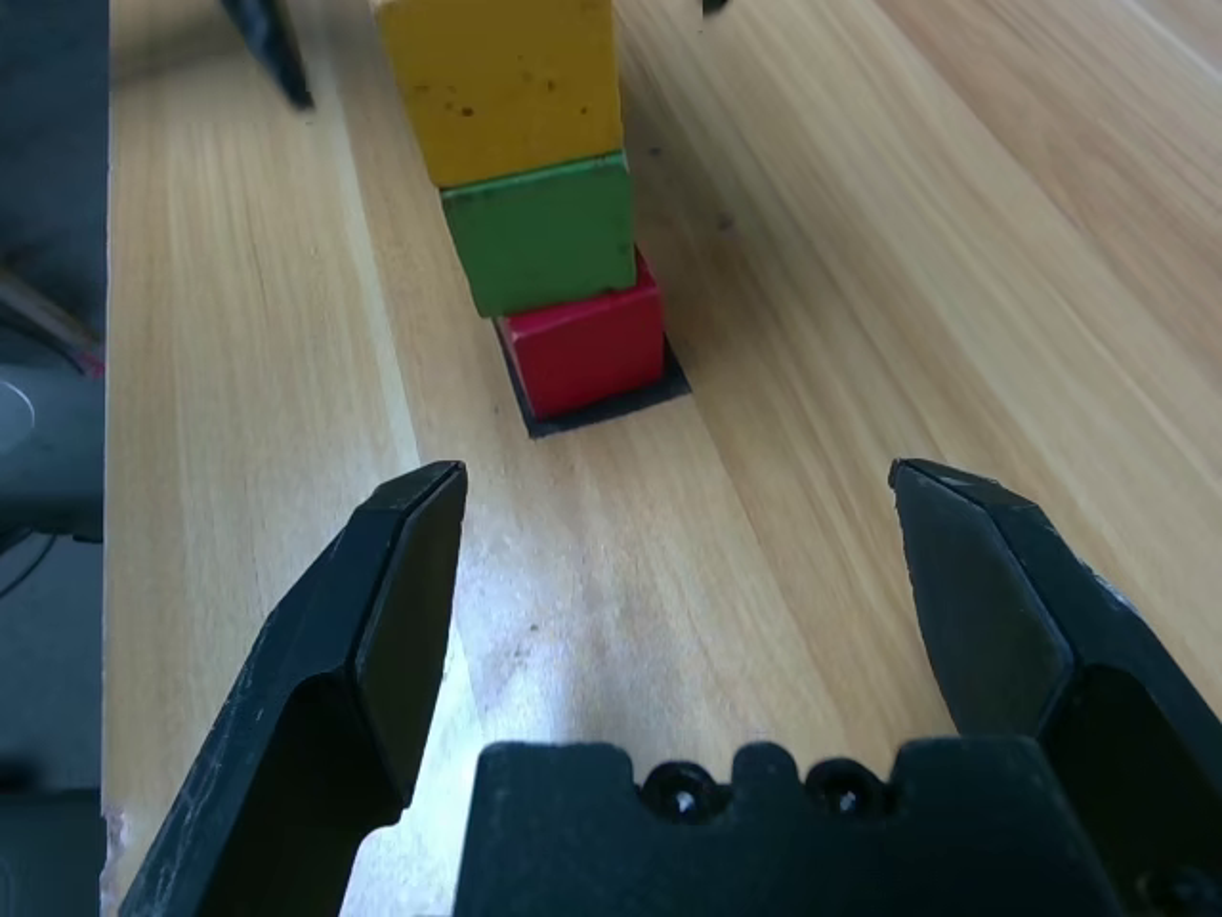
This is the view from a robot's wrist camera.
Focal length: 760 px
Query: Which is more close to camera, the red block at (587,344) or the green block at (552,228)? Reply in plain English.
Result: From the camera's viewpoint, the closer of the red block at (587,344) and the green block at (552,228) is the green block.
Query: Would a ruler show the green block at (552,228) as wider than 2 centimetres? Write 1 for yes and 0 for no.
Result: 1
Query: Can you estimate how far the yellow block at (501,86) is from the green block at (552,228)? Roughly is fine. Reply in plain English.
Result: The green block at (552,228) and the yellow block at (501,86) sit about 3 centimetres from each other.
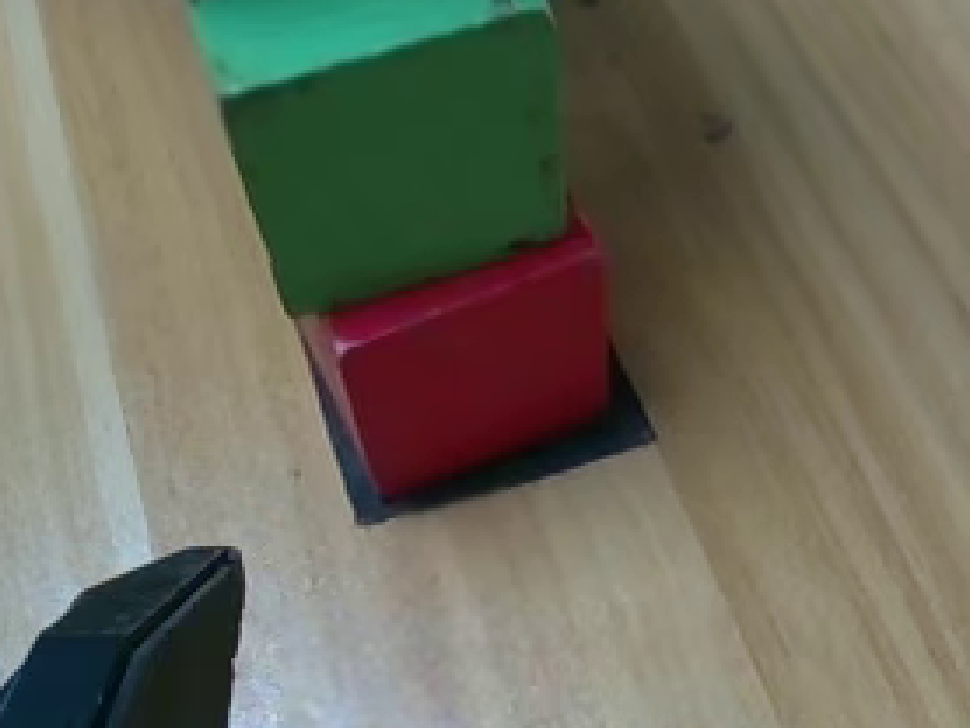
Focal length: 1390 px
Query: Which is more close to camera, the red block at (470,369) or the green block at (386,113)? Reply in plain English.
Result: From the camera's viewpoint, the closer of the red block at (470,369) and the green block at (386,113) is the green block.
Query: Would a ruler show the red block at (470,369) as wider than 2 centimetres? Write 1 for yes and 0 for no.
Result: 1
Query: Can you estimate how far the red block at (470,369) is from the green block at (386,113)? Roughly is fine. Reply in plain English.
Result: The green block at (386,113) and the red block at (470,369) sit about 4 centimetres from each other.
